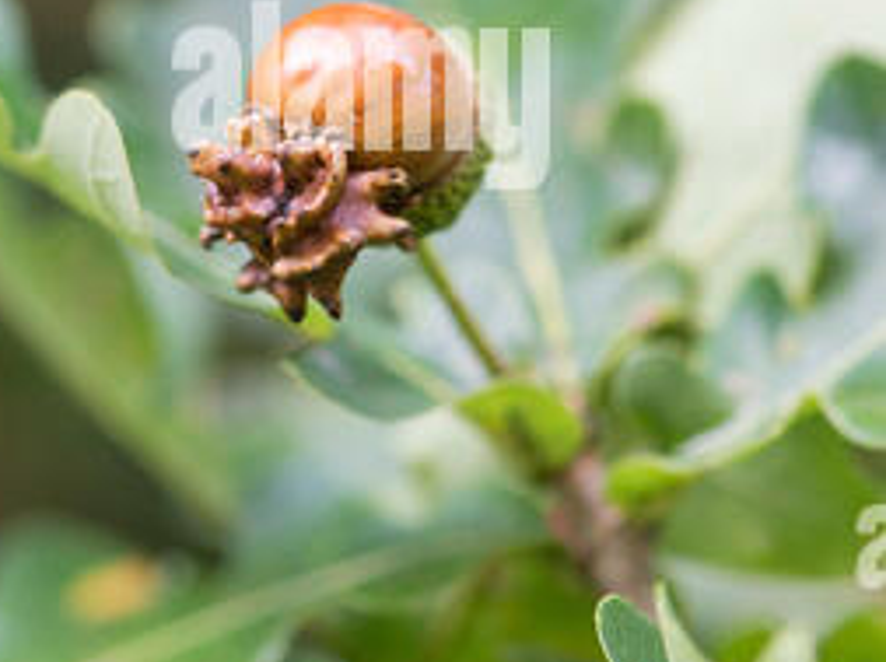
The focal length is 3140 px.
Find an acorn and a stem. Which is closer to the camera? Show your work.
Acorn: pixel (341, 152), depth ≈ 23.8 cm
Stem: pixel (586, 474), depth ≈ 27.7 cm
Comparison: 23.8 < 27.7
Answer: acorn
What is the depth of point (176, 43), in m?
0.348
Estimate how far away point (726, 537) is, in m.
0.286
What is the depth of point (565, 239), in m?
0.309
